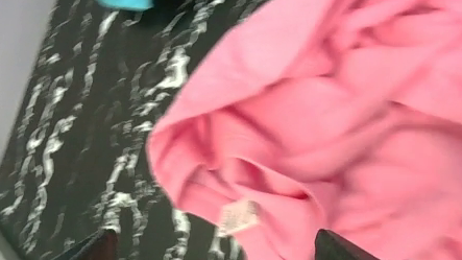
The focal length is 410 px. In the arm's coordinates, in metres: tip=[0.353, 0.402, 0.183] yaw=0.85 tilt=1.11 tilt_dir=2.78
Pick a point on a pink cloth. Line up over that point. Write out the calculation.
Pink cloth: at (373, 109)
Where the gripper would land: (354, 238)
Offset right in the picture ≈ 0.026 m
Offset up in the picture ≈ 0.080 m
Picture right, in the arm's axes = (cos(yaw), sin(yaw)) = (cos(0.85), sin(0.85)) = (0.660, 0.751)
Picture up, in the arm's axes = (-sin(yaw), cos(yaw)) = (-0.751, 0.660)
Move = offset right × picture right + offset up × picture up = 0.026 × (0.660, 0.751) + 0.080 × (-0.751, 0.660) = (-0.043, 0.072) m
Target = tip + move = (0.353, 0.402) + (-0.043, 0.072) = (0.310, 0.474) m
Length of the move = √((-0.043)² + 0.072²) = 0.084 m
Already lined up (within 0.02 m)? 0.084 ≥ 0.02, so no
